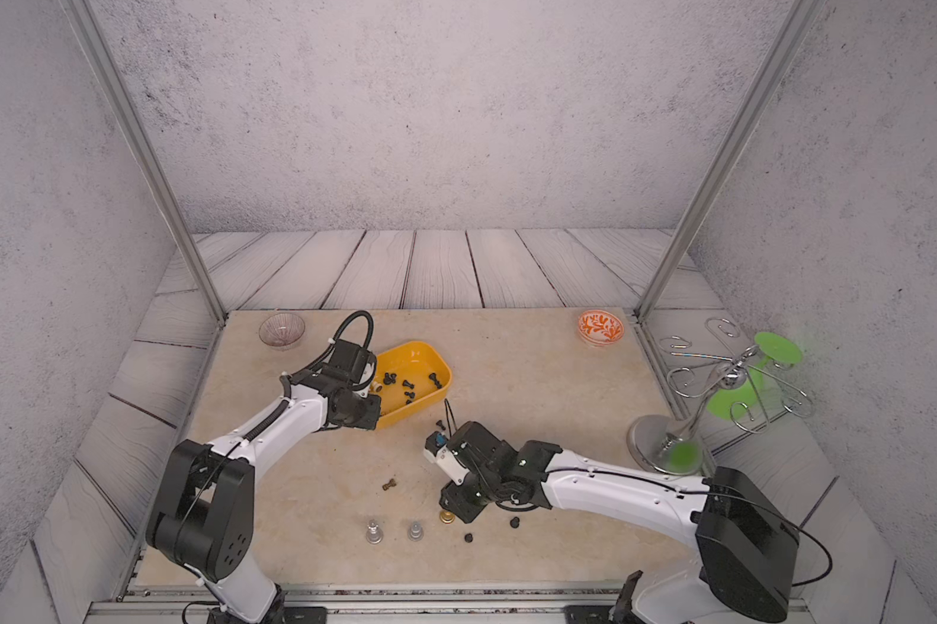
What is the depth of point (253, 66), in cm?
81.4
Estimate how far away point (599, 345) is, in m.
1.12
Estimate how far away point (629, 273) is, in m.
1.18
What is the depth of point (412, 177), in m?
0.98
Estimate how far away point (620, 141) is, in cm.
92.2
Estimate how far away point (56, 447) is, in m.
0.69
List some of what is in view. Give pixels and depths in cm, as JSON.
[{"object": "metal wire rack", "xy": [726, 367], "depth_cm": 75.4}, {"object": "aluminium base rail", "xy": [456, 623], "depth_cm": 75.9}, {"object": "purple patterned glass bowl", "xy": [281, 329], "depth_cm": 116.7}, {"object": "green disc metal stand", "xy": [738, 399], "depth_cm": 69.8}, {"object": "silver chess piece", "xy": [374, 536], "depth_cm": 83.7}, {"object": "orange patterned ceramic bowl", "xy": [600, 328], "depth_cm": 116.6}]
